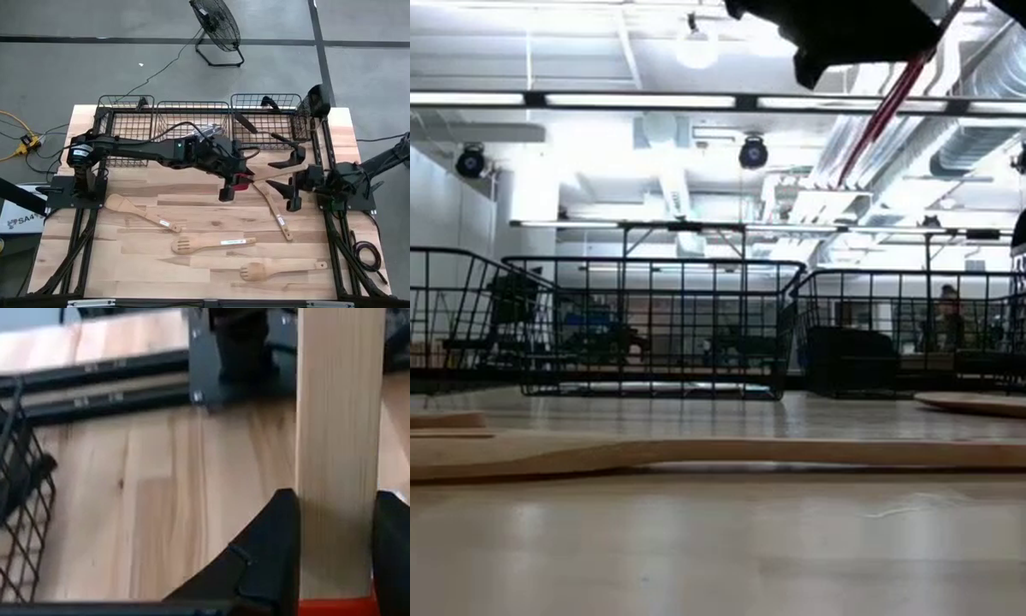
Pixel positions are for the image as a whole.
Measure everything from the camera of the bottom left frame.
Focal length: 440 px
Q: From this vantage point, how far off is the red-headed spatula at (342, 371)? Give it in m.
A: Its depth is about 0.089m.
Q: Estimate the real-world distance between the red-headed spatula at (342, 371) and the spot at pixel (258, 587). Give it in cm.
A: 5.0cm or so.
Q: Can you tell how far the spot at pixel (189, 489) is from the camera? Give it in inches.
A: Approximately 16.5in.
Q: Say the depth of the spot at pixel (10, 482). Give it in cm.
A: 39.0cm or so.
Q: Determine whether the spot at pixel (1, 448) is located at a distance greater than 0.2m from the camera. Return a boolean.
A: True
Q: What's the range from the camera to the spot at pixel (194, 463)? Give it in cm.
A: Somewhere near 43.8cm.
